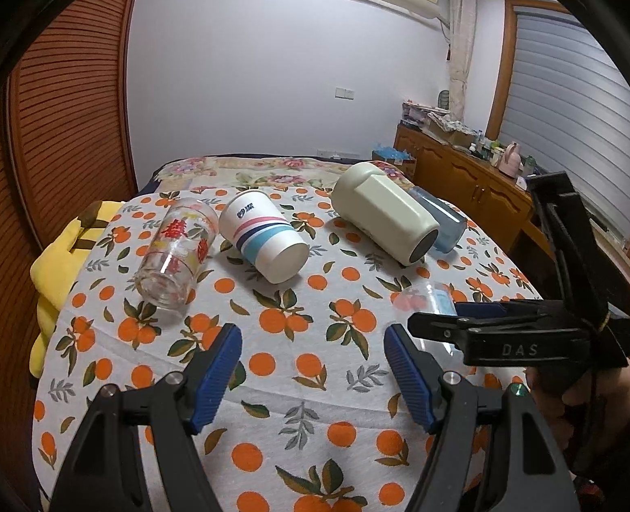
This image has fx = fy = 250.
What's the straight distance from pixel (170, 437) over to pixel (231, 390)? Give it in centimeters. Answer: 12.4 cm
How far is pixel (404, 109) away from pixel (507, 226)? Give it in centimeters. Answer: 150.1 cm
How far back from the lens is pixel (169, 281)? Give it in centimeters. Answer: 18.1 cm
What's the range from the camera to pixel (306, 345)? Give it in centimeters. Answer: 20.0 cm
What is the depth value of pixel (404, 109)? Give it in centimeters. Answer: 196.2 cm
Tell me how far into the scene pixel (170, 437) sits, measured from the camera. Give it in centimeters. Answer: 4.6 cm
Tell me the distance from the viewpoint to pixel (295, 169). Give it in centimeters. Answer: 125.3 cm
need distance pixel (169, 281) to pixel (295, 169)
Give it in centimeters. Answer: 117.2 cm
